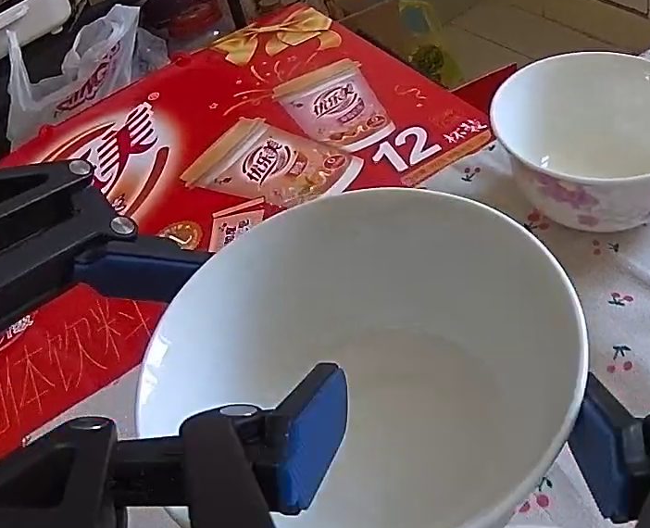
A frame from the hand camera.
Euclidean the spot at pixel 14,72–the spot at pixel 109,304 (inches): 31.5
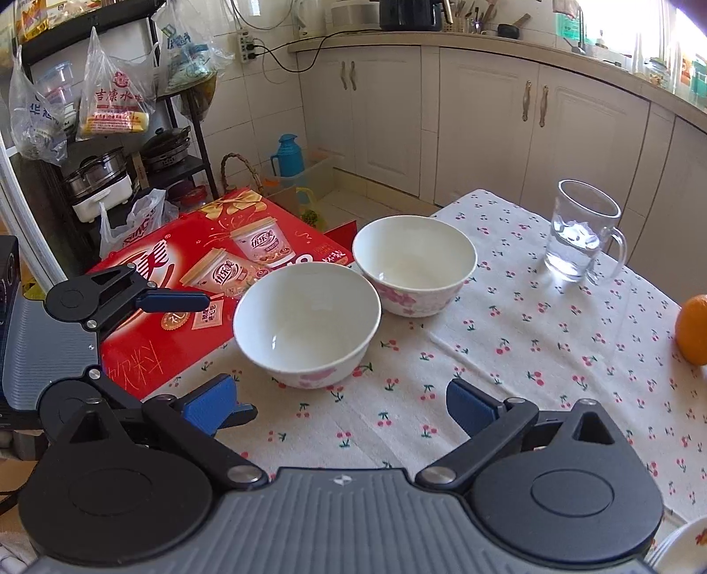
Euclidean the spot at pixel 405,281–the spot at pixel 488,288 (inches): 3.4
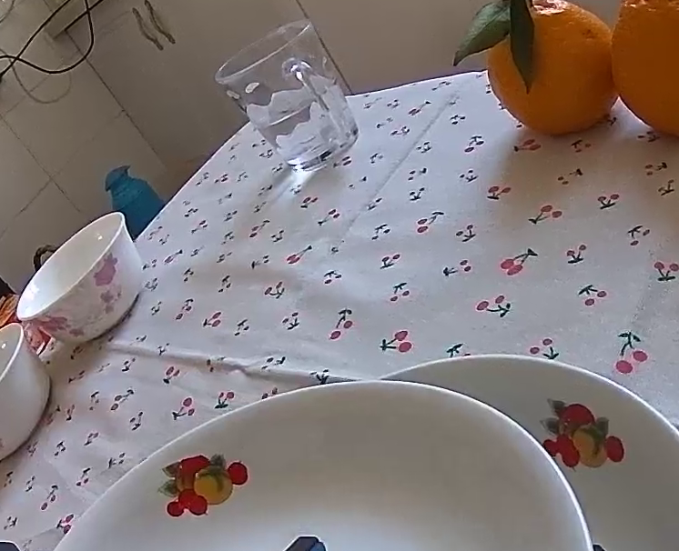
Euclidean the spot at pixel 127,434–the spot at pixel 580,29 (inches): 13.2
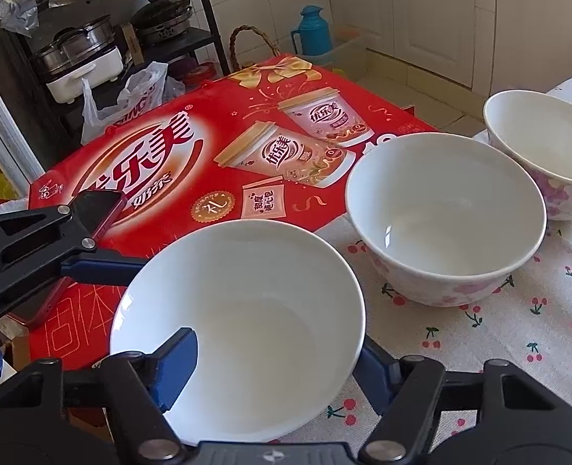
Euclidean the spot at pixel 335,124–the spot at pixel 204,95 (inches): 7.6
